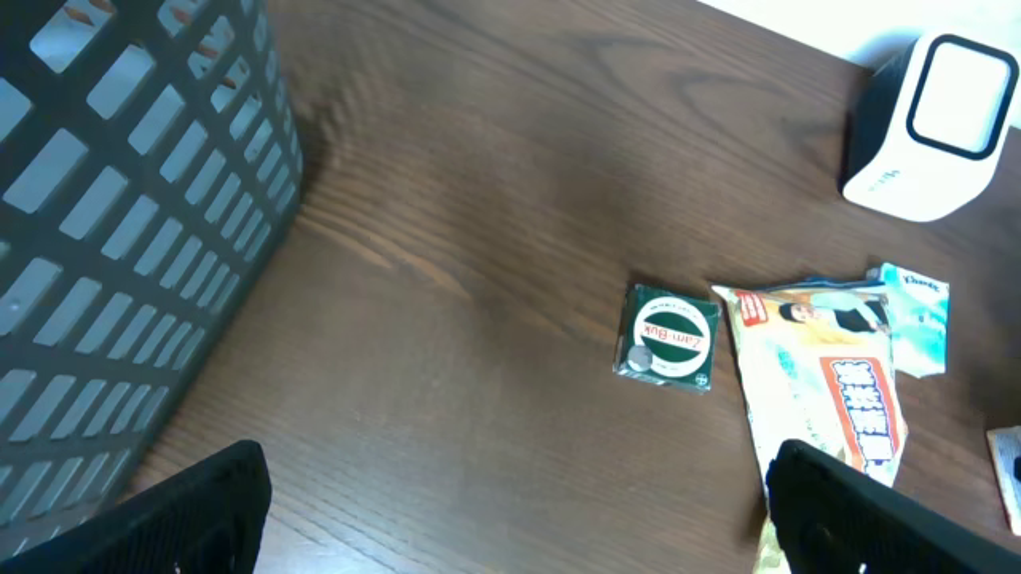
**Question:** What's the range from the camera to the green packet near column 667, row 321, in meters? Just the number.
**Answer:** 0.359

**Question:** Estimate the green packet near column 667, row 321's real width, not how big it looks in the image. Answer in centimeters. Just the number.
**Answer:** 6.5

